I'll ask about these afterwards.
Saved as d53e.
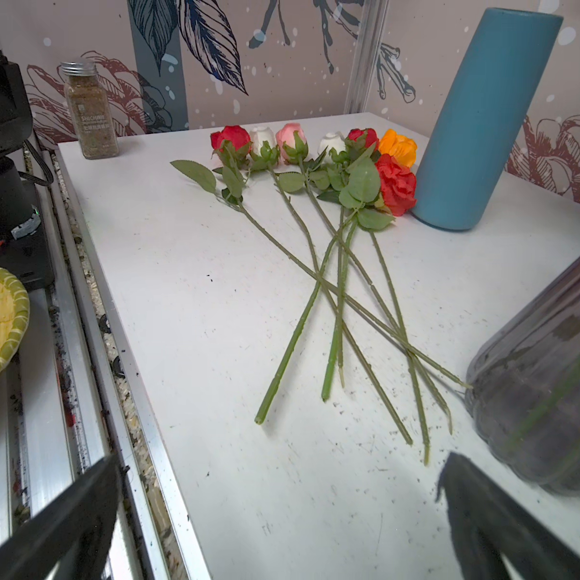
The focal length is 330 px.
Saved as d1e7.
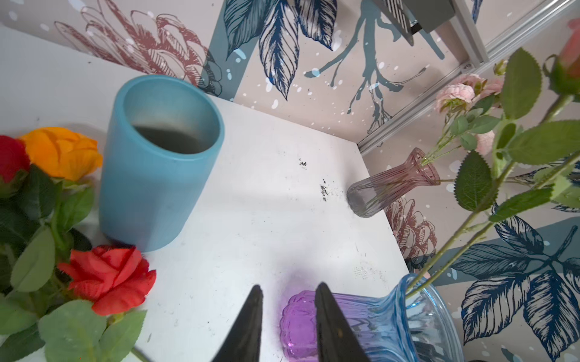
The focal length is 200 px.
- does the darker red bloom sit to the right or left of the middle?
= left
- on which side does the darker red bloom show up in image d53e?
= right
